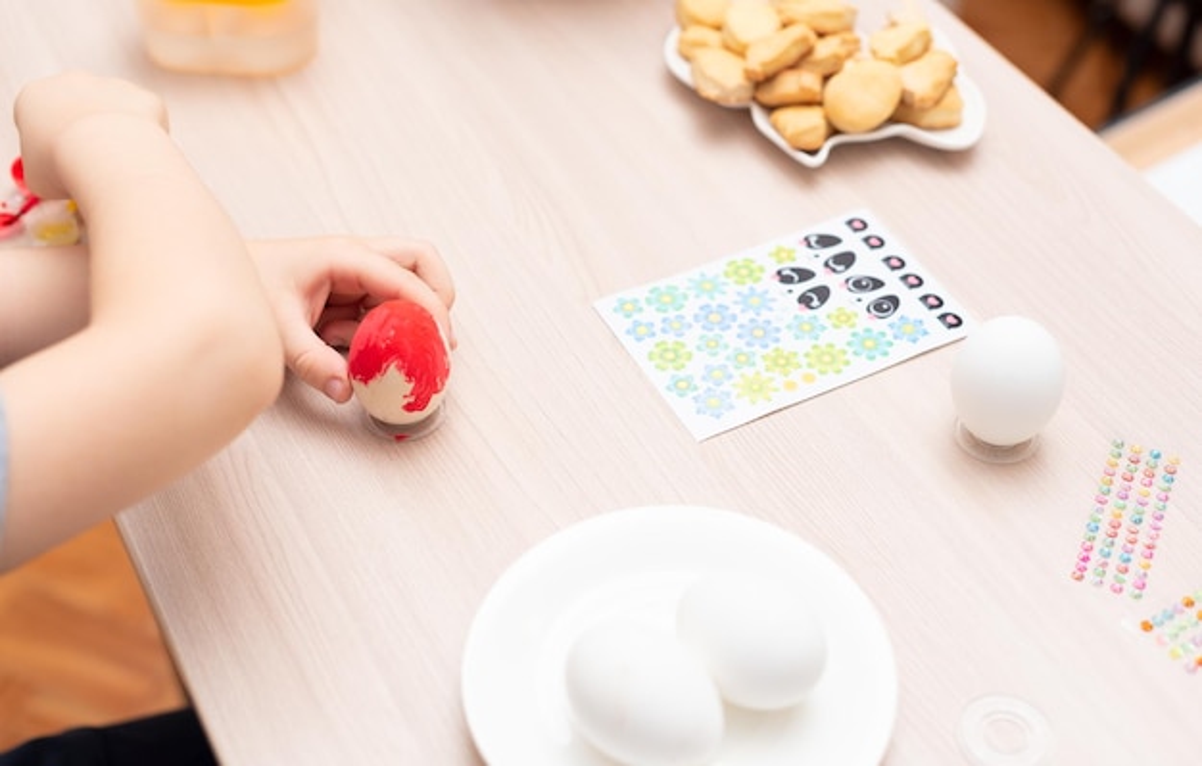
Can you estimate how far the white egg at (753, 638) is from the white plate at (838, 139) (centimetres)?
36.0
quick q: the white egg at (753, 638) farther from cam than the cookie at (863, 95)? Yes or no?
no
Which lies at a shorter distance from the camera: the white plate at (838, 139) or the red painted egg at (400, 363)?
red painted egg
I'd like the distance from the camera to the surface at (100, 559). Use centimetres.
146.5
From where this photo was taken, how far away is the surface at (596, 22) (centimetres)?
116.9
Judge whether the surface at (740, 260) lies more than 200 centimetres away from the camera. Yes or no?
no
Report the depth value at the surface at (216, 503). Use centimetres.
90.4
